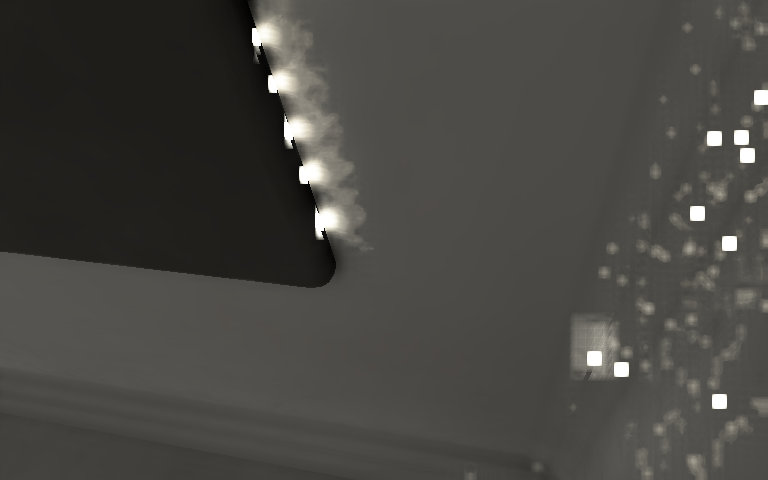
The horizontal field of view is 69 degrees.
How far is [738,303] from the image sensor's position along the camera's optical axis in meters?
0.229

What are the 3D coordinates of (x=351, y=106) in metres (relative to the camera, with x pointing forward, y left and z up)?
(0.255, 0.015, 0.060)

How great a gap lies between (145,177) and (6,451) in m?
0.677

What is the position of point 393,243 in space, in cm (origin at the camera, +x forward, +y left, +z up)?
(33.8, -0.6, -0.2)

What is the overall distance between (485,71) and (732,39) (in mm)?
84

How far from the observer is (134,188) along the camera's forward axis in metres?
0.309

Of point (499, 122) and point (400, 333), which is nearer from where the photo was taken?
point (499, 122)

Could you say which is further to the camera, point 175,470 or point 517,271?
point 175,470

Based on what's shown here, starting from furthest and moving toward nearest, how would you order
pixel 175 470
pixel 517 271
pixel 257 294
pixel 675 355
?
pixel 175 470
pixel 257 294
pixel 517 271
pixel 675 355

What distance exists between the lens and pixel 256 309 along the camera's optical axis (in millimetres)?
456

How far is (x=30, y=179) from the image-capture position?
323 millimetres

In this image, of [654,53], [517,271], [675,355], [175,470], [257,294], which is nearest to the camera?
[654,53]

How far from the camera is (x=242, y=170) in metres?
0.276

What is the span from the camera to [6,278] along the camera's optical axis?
0.510m

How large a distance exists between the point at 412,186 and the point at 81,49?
0.524 ft

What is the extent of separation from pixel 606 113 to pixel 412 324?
0.234 meters

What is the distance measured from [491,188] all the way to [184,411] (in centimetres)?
61.0

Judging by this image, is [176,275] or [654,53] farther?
[176,275]

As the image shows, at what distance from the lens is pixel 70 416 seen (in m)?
0.774

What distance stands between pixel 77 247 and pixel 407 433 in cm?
42.3

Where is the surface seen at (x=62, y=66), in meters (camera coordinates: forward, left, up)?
(0.242, 0.138, 0.074)

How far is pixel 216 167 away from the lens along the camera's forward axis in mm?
278

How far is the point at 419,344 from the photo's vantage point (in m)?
0.449
